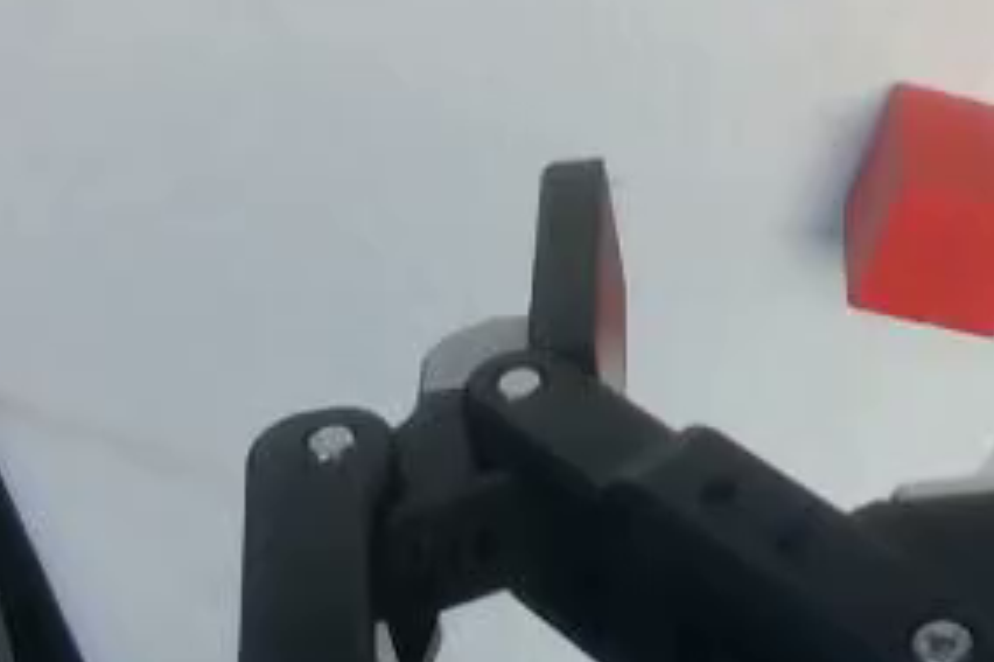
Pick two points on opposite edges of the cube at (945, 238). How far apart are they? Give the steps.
True size ≈ 6.7 cm
Edge pixels: (926, 320), (979, 102)
Apparent size = √((979 − 926)² + (320 − 102)²) = 224 px
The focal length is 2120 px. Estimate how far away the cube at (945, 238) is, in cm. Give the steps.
Distance from the camera = focal length × true size ÷ apparent size = 2120 × 6.7 ÷ 224 = 63.4 cm
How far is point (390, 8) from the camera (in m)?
0.621
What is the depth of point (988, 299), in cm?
62.6
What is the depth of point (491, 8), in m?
0.621
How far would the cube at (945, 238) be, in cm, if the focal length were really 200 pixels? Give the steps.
Distance from the camera = focal length × true size ÷ apparent size = 200 × 6.7 ÷ 224 = 6.0 cm
